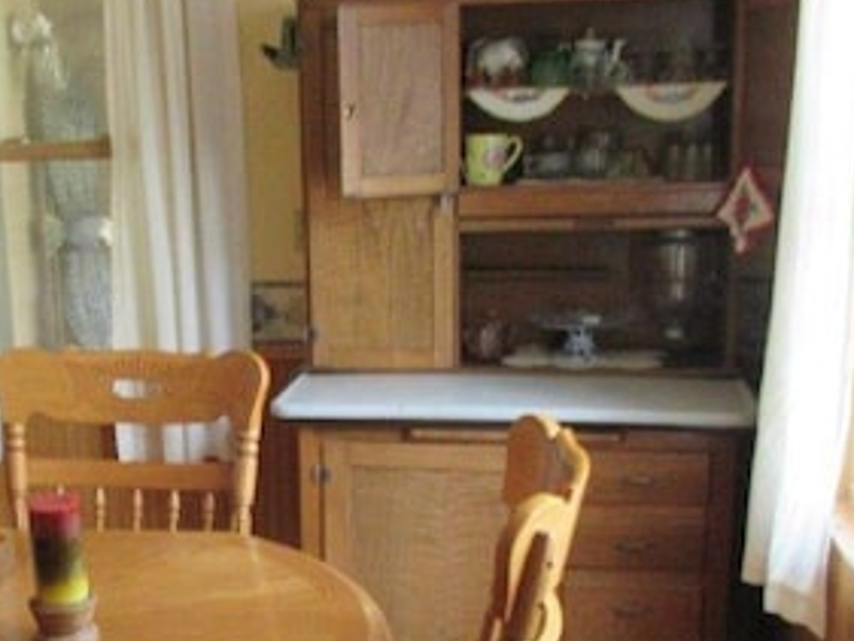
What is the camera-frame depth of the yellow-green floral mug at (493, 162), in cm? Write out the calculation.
Edge pixels: (463, 158), (521, 158)
Real size parallel to the image plane ≈ 13.5 cm
Size in the image = 521 − 463 = 58 px
Focal length ≈ 1370 px
Depth = focal length × real size ÷ size in the image = 1370 × 13.5 ÷ 58 = 318.9 cm
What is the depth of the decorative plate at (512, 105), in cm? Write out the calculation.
Edge pixels: (466, 96), (569, 94)
Real size parallel to the image plane ≈ 23.8 cm
Size in the image = √((569 − 466)² + (96 − 94)²) = 103 px
Depth = focal length × real size ÷ size in the image = 1370 × 23.8 ÷ 103 = 316.6 cm
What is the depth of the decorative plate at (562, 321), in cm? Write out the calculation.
Edge pixels: (532, 321), (602, 317)
Real size parallel to the image plane ≈ 17.2 cm
Size in the image = √((602 − 532)² + (321 − 317)²) = 70 px
Depth = focal length × real size ÷ size in the image = 1370 × 17.2 ÷ 70 = 336.6 cm
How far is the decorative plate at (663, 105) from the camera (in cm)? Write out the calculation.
Edge pixels: (614, 91), (726, 85)
Real size parallel to the image plane ≈ 25.2 cm
Size in the image = √((726 − 614)² + (91 − 85)²) = 112 px
Depth = focal length × real size ÷ size in the image = 1370 × 25.2 ÷ 112 = 308.2 cm
